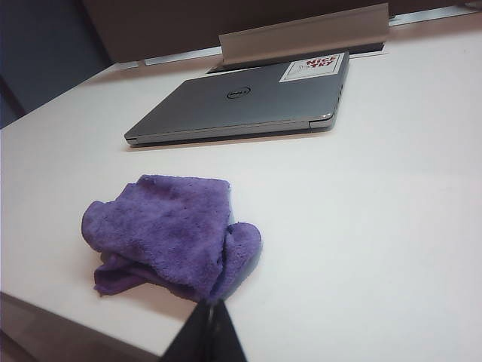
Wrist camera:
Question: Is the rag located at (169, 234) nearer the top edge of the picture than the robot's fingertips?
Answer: yes

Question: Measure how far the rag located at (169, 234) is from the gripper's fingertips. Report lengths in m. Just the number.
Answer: 0.195

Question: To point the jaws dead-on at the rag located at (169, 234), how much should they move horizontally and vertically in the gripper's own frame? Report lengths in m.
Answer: left by 0.057; down by 0.105

